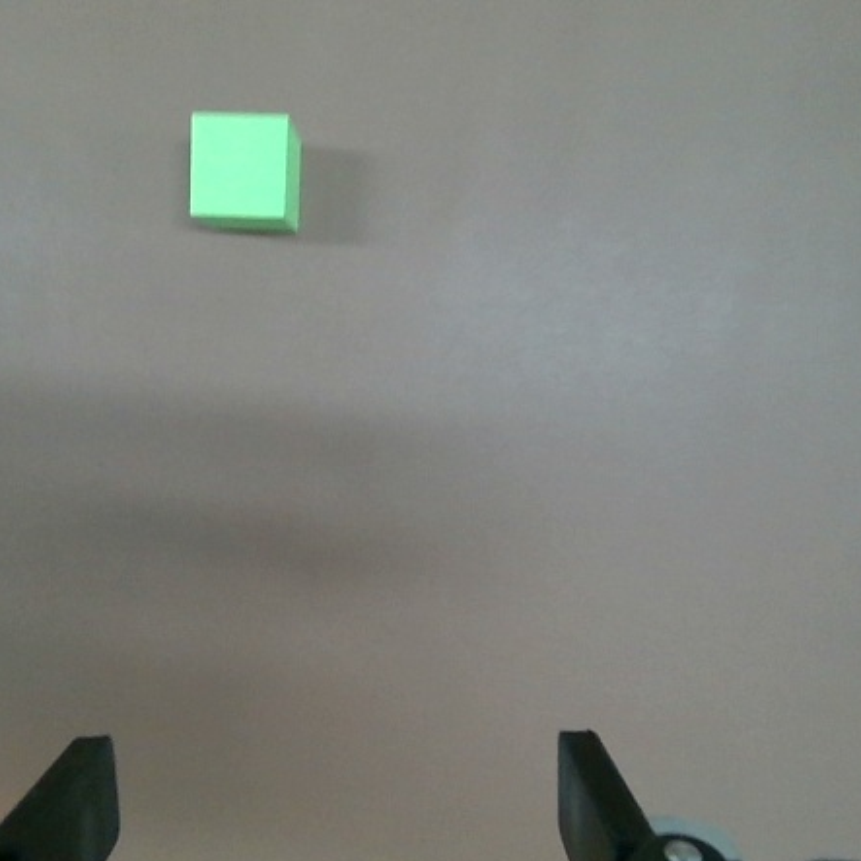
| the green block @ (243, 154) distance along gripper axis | 0.319 meters |
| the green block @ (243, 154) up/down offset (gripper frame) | Up 0.216 meters |
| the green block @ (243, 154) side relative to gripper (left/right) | Left |
